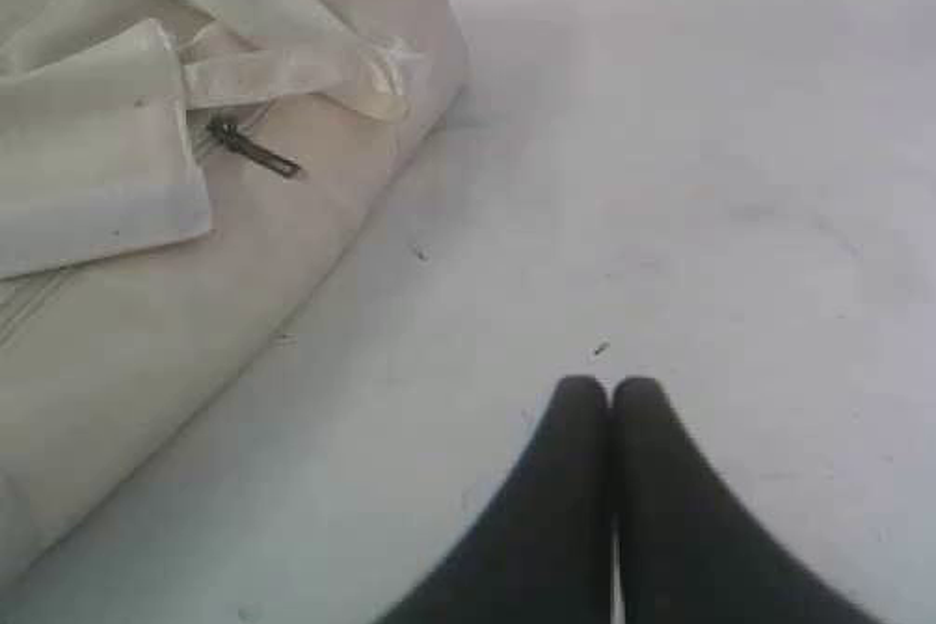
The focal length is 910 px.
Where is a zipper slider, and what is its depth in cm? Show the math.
Location: (226, 127)
Edges: (212, 120), (292, 178)
Apparent size = sqrt((292 - 212)^2 + (178 - 120)^2) = 99 px
True size: about 3.7 cm
Depth = focal length * true size / apparent size = 910 * 3.7 / 99 = 34.0 cm
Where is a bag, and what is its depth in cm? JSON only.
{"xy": [233, 43], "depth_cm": 38.0}
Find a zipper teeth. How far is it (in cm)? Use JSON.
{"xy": [34, 291], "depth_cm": 29.5}
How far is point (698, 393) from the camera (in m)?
0.340
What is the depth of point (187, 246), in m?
0.330
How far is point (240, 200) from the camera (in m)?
0.352
